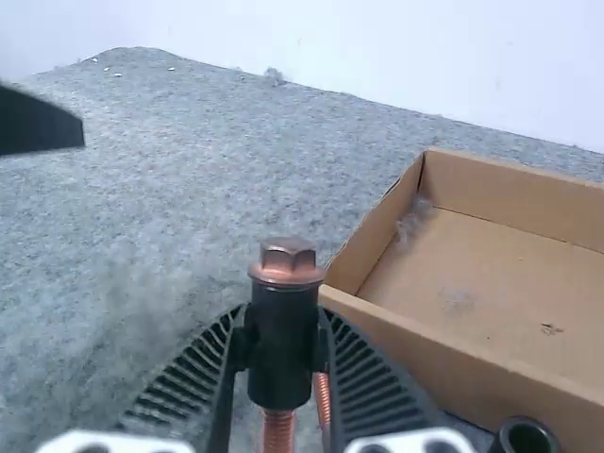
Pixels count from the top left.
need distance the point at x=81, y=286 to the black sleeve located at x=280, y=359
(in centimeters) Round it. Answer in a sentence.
Between the point at x=81, y=286 and the black sleeve located at x=280, y=359, the distance is 17 centimeters.
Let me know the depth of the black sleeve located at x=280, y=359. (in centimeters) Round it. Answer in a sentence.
By my estimate, the black sleeve located at x=280, y=359 is 12 centimeters from the camera.
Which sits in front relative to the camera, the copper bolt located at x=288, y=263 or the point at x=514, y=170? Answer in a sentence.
Weighing the copper bolt located at x=288, y=263 against the point at x=514, y=170 for camera distance, the nearer is the copper bolt located at x=288, y=263.
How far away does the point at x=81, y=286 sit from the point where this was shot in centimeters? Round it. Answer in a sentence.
By my estimate, the point at x=81, y=286 is 24 centimeters from the camera.
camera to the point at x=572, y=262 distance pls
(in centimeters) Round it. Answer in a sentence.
Measured from the camera, the point at x=572, y=262 is 26 centimeters away.
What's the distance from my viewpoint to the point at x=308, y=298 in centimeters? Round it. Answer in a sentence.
The point at x=308, y=298 appears at a camera distance of 11 centimeters.
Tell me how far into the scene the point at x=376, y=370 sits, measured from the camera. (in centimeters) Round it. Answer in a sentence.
Along the camera's viewing axis, the point at x=376, y=370 is 9 centimeters out.
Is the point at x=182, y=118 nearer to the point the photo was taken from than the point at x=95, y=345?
nope
